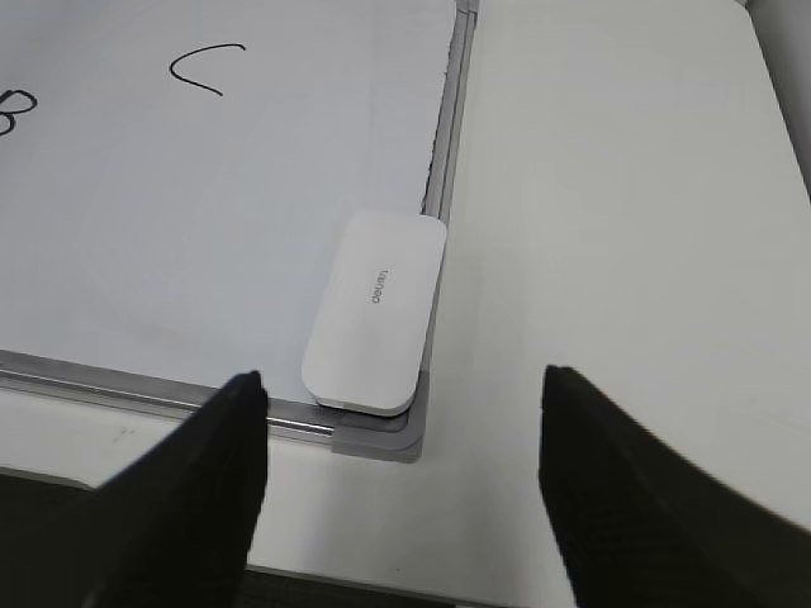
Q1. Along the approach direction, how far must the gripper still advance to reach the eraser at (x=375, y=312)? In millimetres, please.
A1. About 204 millimetres

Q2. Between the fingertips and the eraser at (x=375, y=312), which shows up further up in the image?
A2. The eraser at (x=375, y=312)

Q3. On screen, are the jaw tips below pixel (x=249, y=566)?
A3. No

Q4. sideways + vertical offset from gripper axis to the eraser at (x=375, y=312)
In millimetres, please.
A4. Left by 11 millimetres / down by 84 millimetres

